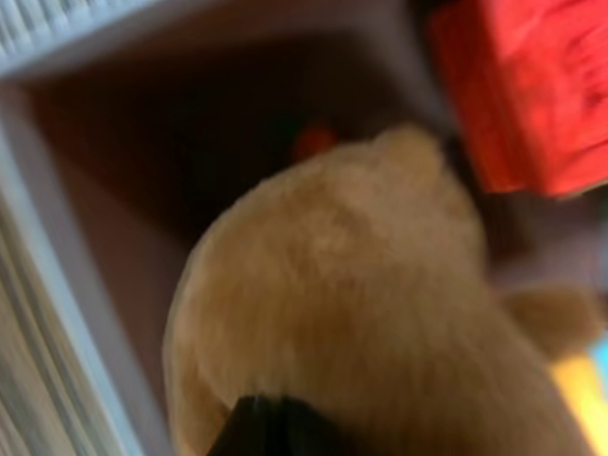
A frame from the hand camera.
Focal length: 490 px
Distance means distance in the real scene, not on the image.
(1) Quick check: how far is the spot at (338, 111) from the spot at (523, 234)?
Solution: 0.074 m
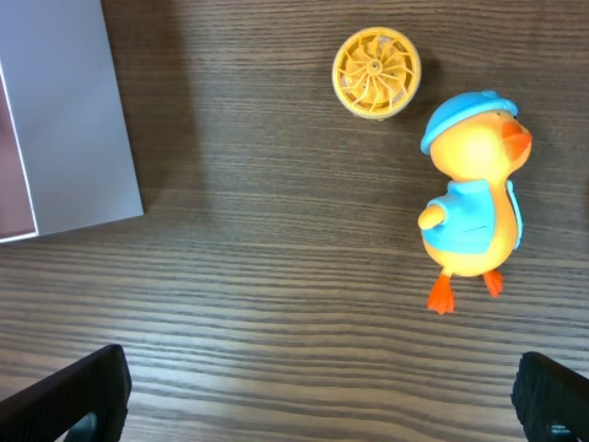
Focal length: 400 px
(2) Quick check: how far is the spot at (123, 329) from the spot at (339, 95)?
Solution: 0.242 m
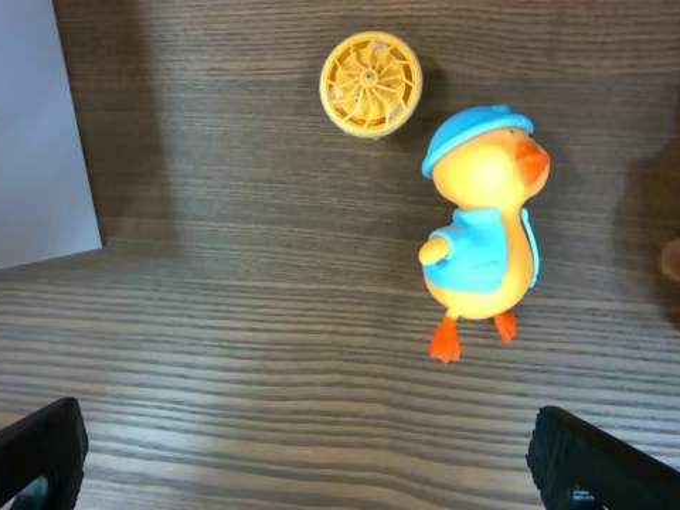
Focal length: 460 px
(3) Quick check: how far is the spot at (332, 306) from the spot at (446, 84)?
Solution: 0.141 m
